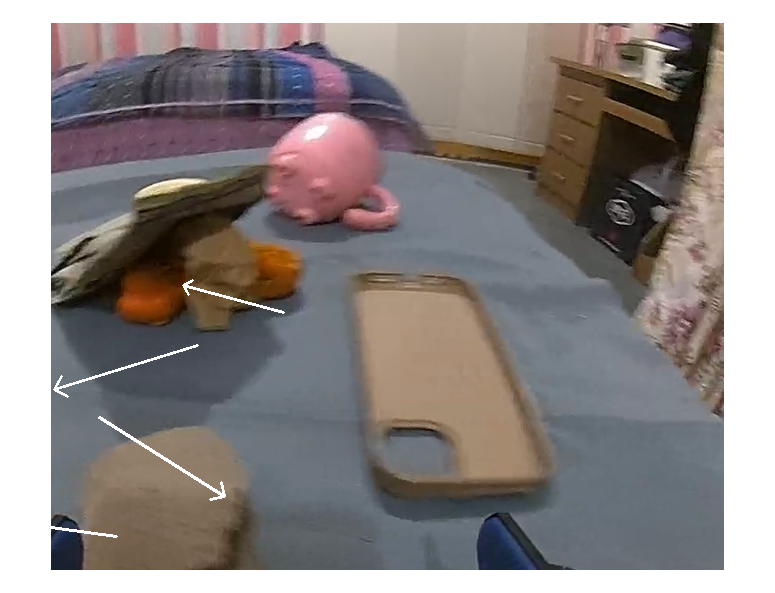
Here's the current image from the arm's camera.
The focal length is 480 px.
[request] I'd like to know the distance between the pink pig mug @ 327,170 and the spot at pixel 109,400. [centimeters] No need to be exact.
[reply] The pink pig mug @ 327,170 and the spot at pixel 109,400 sit about 22 cm from each other.
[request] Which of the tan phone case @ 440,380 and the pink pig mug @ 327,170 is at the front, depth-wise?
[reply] Measured from the camera, the closer of the tan phone case @ 440,380 and the pink pig mug @ 327,170 is the tan phone case.
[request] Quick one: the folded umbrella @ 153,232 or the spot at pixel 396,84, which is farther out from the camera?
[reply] Between the folded umbrella @ 153,232 and the spot at pixel 396,84, the one that lies farther from the camera is the spot at pixel 396,84.
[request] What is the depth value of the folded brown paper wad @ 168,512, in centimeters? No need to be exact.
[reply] The folded brown paper wad @ 168,512 appears at a camera distance of 11 cm.
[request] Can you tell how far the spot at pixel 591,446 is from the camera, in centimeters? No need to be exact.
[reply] Relative to the camera, the spot at pixel 591,446 sits at a depth of 20 cm.
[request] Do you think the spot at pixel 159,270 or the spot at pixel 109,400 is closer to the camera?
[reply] For the spot at pixel 159,270 versus the spot at pixel 109,400, closer to the camera is the spot at pixel 109,400.
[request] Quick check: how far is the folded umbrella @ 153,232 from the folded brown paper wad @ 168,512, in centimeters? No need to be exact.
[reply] The folded umbrella @ 153,232 and the folded brown paper wad @ 168,512 are 14 cm apart.
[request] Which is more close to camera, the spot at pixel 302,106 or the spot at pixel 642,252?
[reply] In this photo, of the spot at pixel 302,106 and the spot at pixel 642,252, the one closer to the camera is the spot at pixel 302,106.
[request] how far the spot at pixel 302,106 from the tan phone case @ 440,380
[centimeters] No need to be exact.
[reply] The vector from the spot at pixel 302,106 to the tan phone case @ 440,380 has a length of 106 cm.
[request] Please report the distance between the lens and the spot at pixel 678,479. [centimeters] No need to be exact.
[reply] From the viewpoint of this photo, the spot at pixel 678,479 is 19 cm away.
